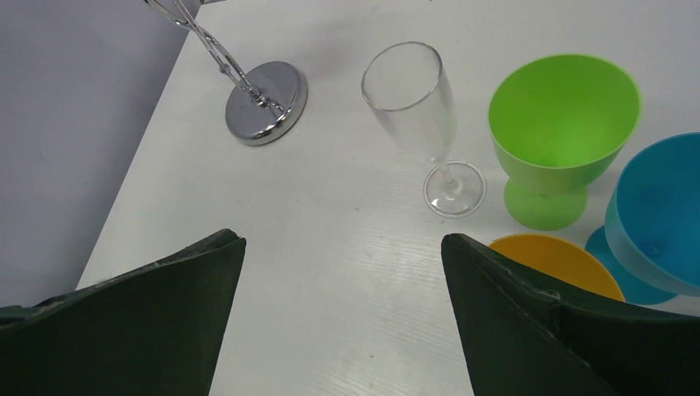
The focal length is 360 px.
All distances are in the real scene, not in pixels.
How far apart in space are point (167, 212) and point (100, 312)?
590 millimetres

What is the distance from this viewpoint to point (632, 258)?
193 millimetres

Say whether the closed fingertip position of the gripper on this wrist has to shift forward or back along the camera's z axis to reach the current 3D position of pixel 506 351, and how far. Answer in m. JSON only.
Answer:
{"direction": "back", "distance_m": 0.057}

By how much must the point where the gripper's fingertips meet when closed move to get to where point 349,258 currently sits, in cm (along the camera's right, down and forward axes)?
(0.5, 5.7, 28.1)

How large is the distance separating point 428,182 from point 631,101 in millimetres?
224

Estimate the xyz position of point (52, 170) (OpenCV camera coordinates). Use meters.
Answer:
(-0.521, -0.046, 0.622)

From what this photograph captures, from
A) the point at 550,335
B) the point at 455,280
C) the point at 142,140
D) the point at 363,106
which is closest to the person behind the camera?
the point at 550,335

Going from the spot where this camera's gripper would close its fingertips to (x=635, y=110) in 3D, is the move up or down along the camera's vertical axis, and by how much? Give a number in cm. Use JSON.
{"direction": "up", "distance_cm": 6.8}

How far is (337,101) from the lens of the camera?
20.43 inches

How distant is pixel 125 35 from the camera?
2.305 ft

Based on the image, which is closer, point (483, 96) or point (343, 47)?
point (483, 96)

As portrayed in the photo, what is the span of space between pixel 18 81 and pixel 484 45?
713 mm

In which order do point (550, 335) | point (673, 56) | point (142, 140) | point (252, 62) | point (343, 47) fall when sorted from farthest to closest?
1. point (142, 140)
2. point (252, 62)
3. point (343, 47)
4. point (673, 56)
5. point (550, 335)

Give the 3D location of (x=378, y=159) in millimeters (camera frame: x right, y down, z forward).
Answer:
(40, -47, 458)

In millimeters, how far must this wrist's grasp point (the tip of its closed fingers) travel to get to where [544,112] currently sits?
203

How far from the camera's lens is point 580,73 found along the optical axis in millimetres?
233

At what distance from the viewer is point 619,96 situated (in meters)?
0.219

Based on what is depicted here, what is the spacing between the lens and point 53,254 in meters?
0.637

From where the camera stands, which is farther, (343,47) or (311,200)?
(343,47)

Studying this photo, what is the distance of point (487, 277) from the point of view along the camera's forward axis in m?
0.104

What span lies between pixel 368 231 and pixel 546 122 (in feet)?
0.748

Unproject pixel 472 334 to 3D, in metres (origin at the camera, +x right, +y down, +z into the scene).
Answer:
(0.041, 0.045, 0.115)

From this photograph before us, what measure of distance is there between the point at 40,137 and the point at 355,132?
0.548 m

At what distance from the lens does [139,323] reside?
75 millimetres

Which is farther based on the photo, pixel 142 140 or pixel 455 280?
pixel 142 140

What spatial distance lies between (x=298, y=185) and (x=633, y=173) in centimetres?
37.6

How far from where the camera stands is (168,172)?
63.0 centimetres
